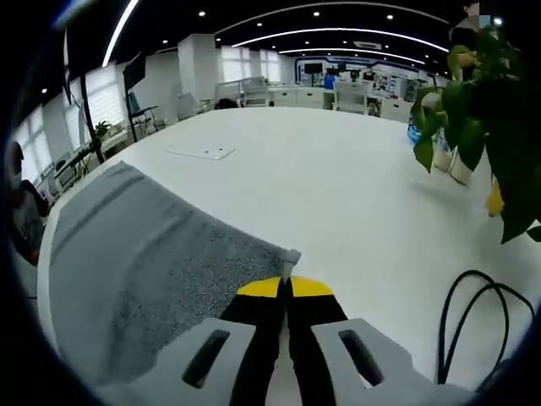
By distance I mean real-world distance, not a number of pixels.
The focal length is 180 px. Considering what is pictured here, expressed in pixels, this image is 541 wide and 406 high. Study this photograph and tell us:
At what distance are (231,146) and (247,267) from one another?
0.336 meters

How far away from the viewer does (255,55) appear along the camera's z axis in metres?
4.767

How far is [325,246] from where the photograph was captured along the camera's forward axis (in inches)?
6.53

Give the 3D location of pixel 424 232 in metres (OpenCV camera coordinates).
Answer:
(0.175, 0.041, 0.158)

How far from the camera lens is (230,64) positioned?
164.83 inches

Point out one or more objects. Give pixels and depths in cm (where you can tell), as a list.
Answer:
- flat white sheet (200,153): 39.5 cm
- white tabletop (355,194): 22.6 cm
- towel (135,271): 13.3 cm
- leafy plant (490,118)

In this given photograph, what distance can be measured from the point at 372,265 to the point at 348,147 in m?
0.287

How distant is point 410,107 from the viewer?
5.199ft

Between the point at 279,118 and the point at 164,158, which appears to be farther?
the point at 279,118

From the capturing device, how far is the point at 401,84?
198.2 cm

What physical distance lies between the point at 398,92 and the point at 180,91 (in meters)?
5.191

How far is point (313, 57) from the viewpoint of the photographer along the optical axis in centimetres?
507.1

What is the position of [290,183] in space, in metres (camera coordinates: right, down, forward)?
(0.017, -0.021, 0.257)

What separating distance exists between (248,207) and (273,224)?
0.045 m

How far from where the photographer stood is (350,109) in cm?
207.6

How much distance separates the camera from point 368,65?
430.4 cm

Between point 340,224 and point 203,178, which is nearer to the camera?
point 340,224

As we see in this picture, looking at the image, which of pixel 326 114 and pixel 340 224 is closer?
pixel 340 224
